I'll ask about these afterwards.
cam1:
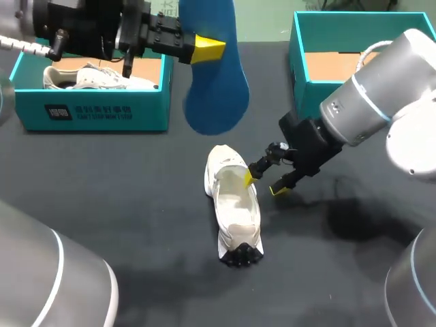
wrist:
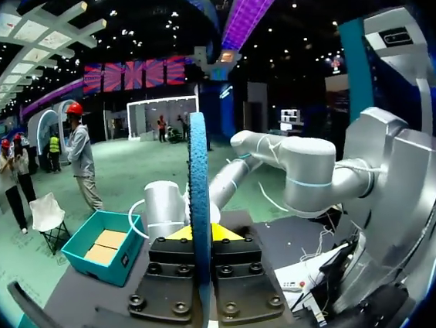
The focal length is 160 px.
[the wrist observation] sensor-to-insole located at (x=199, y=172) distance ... 0.07 metres.
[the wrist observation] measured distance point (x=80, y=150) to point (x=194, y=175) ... 2.41 metres.
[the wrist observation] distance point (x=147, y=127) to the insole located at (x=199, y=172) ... 7.71 metres.
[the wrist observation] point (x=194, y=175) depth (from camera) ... 0.07 metres.
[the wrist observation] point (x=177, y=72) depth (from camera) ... 6.04 metres.
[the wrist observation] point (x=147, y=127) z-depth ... 6.87 metres.
